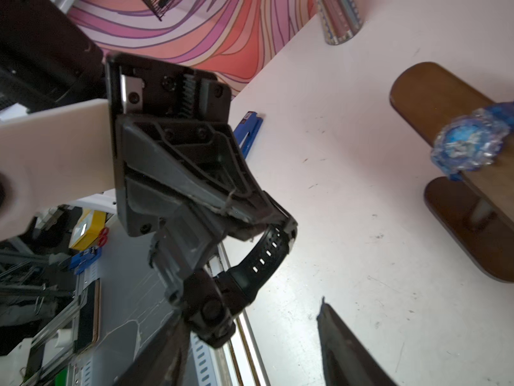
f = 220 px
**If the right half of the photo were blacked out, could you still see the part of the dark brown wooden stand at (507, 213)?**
no

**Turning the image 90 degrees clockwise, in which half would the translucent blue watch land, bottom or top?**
bottom

